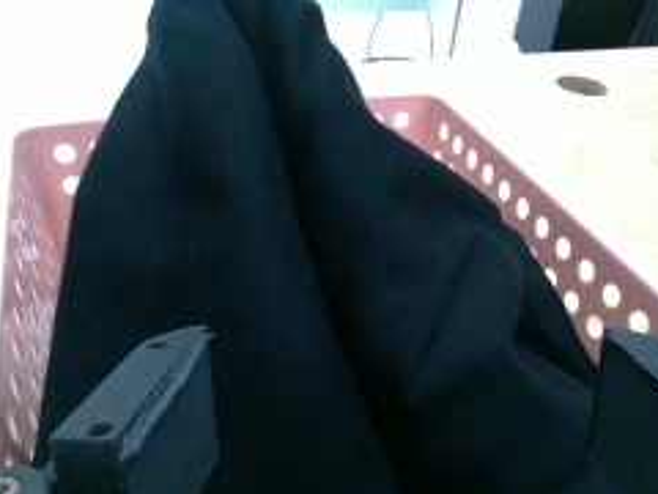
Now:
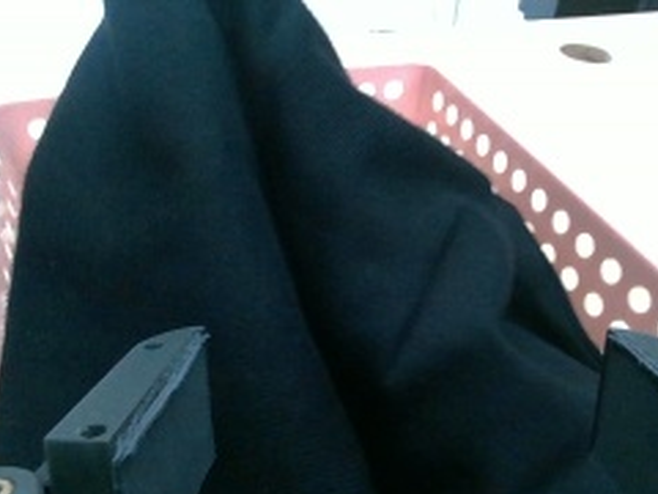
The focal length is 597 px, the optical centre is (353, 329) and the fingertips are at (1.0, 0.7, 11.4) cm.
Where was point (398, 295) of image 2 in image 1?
[421, 316]
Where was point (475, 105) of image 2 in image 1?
[480, 135]
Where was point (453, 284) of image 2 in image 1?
[468, 306]
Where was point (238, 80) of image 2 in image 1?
[275, 117]
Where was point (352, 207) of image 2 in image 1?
[379, 233]
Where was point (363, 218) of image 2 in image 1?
[389, 244]
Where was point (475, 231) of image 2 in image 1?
[488, 258]
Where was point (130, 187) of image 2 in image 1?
[176, 212]
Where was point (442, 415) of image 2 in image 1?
[460, 428]
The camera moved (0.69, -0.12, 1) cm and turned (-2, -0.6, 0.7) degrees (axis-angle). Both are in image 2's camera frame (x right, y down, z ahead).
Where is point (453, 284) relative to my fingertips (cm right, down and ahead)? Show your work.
In image 1: (468, 306)
Lens distortion: small
With the camera's turn undone = (468, 306) rotated by (2, 0.6, -0.7) degrees = (474, 284)
Shift in x = 474 - 453 = 21 px
Pixels from centre = 474 - 353 = 121 px
Depth = (focal length * move right - pixels from centre * move ahead) / shift = (597 * 0.69 - 121 * 1) / 21 = (411.93 - 121) / 21 = 290.93 / 21 = 13.9 cm
Right of the camera = (x - centre x) * depth / focal length = (453 - 353) * 13.9 / 597 = 2.3 cm
Down from the camera = (y - centre y) * depth / focal length = (284 - 329) * 13.9 / 597 = -1.0 cm
From the fingertips = (right, down, depth) - fingertips = (2.3, -1.0, 13.9) - (1.0, 0.7, 11.4) = (1.3, -1.7, 2.5) cm
If I closed now, would that point be between the fingertips? no
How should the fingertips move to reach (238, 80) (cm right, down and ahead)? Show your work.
In image 1: (275, 117)
Lens distortion: small
With the camera's turn undone = (275, 117) rotated by (2, 0.6, -0.7) degrees = (278, 94)
Shift in x = 278 - 238 = 40 px
Pixels from centre = 278 - 353 = -75 px
Depth = (focal length * move right - pixels from centre * move ahead) / shift = (597 * 0.69 - (-75) * 1) / 40 = (411.93 - (-75)) / 40 = 486.93 / 40 = 12.2 cm
Right of the camera = (x - centre x) * depth / focal length = (238 - 353) * 12.2 / 597 = -2.4 cm
Down from the camera = (y - centre y) * depth / focal length = (80 - 329) * 12.2 / 597 = -5.1 cm
From the fingertips = (right, down, depth) - fingertips = (-2.4, -5.1, 12.2) - (1.0, 0.7, 11.4) = (-3.4, -5.8, 0.8) cm
If I closed now, would that point be between the fingertips? no
